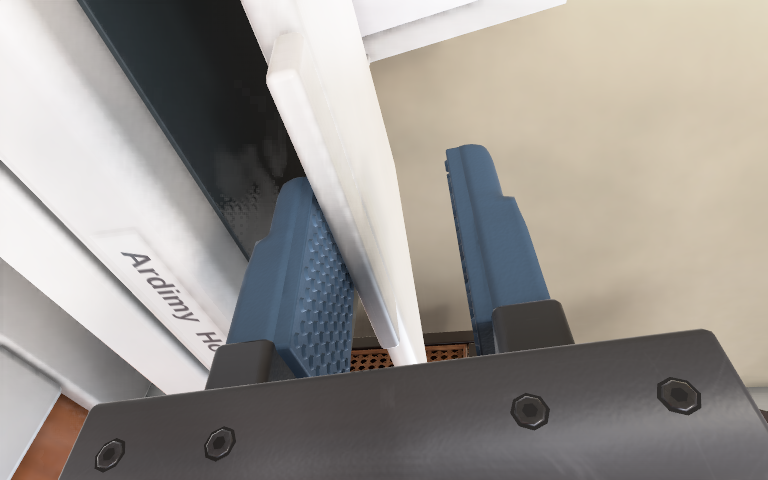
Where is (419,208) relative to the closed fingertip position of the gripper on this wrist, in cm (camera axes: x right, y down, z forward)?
(6.1, -5.0, 70.5)

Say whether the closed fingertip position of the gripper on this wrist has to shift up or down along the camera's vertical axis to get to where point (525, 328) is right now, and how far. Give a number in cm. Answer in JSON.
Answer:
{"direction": "down", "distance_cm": 2.1}

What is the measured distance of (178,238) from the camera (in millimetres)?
139

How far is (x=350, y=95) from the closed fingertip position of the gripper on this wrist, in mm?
62

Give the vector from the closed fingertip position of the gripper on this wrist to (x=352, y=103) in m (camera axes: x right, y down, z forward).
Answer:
(-0.015, -0.043, 0.040)

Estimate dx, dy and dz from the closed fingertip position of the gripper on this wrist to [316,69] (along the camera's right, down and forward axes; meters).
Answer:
(-0.020, -0.034, -0.018)

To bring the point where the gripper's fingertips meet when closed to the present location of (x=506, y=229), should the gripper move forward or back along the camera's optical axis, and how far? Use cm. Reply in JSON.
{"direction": "back", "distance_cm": 4.1}

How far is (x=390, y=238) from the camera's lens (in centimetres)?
20.4

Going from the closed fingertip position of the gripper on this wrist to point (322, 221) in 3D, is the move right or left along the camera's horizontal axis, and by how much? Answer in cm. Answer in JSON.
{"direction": "left", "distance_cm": 1.9}

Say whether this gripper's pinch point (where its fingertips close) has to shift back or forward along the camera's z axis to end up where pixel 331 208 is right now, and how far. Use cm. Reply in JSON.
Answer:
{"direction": "back", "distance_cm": 2.0}

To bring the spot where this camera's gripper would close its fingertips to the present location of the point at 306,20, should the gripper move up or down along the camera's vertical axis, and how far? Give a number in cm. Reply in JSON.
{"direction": "up", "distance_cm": 4.5}

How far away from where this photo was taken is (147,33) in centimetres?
12.8

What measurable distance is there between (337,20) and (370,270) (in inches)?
4.37

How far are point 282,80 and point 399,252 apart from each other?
0.156 meters

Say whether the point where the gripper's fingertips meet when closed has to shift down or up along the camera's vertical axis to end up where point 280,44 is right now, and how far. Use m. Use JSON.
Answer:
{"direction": "up", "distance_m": 0.034}

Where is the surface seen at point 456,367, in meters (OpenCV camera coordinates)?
(0.010, 0.018, 0.066)

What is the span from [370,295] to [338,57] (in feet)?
0.273

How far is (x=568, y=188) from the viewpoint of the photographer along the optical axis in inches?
30.69

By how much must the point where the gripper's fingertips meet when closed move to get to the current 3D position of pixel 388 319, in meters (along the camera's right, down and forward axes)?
(-0.002, 0.032, 0.014)

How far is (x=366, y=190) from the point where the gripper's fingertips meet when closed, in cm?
2.7
